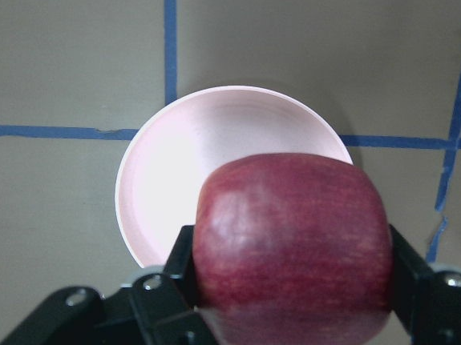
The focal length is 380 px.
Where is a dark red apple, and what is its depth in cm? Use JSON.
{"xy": [293, 248], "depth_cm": 12.4}
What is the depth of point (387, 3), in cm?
29.1
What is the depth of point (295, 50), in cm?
30.0
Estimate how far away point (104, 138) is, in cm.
31.8
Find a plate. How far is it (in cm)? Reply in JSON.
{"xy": [213, 126], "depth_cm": 30.6}
